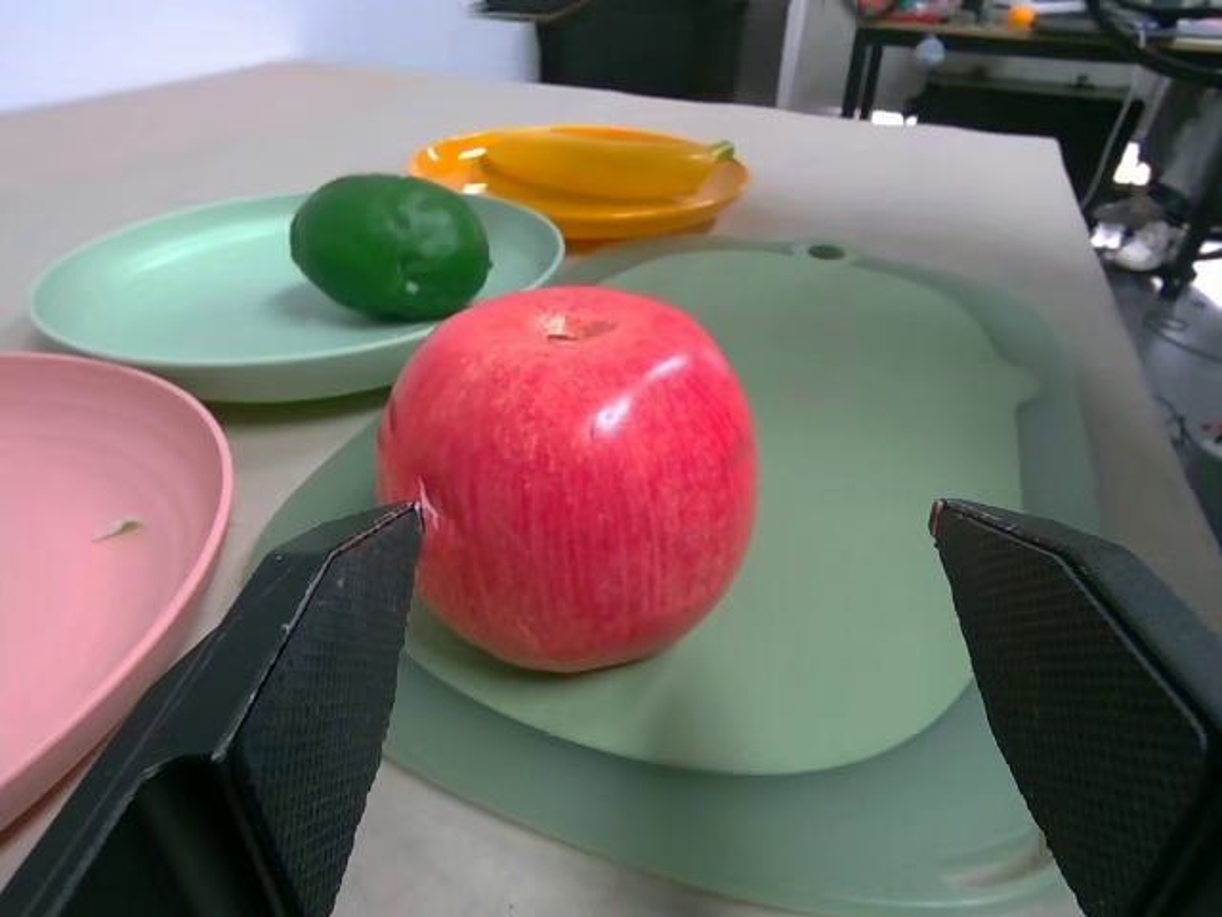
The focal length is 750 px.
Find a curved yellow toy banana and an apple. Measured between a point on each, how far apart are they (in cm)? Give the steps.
Curved yellow toy banana: pixel (554, 161), depth ≈ 44.4 cm
Apple: pixel (566, 434), depth ≈ 12.5 cm
Gap in the image plane ≈ 17.6 cm
Depth gap = 44.4 - 12.5 = 31.9 cm
Distance = √(gap in the image plane² + depth gap²) = √(17.6² + 31.9²) = 36.4 cm
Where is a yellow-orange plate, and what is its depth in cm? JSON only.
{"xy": [447, 163], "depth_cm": 45.8}
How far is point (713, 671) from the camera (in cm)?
15.8
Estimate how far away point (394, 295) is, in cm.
27.7
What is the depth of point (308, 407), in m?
0.244
